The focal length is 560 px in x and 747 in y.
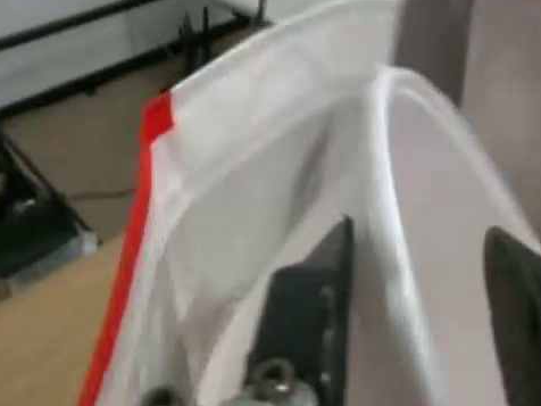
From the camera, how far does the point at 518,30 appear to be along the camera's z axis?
0.276 meters

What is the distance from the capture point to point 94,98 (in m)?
2.808

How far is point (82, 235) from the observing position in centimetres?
186.2

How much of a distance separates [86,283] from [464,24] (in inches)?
16.89

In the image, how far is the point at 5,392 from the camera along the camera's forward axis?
0.499m

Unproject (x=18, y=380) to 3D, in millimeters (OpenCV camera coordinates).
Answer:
(-210, 115, 507)

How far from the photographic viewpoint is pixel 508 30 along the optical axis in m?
0.280

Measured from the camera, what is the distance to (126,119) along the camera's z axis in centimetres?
264.4

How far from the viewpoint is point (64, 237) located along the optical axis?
72.76 inches

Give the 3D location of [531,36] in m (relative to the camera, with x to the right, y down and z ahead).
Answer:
(0.135, -0.066, 0.273)

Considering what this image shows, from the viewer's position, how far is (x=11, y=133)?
2.632 metres
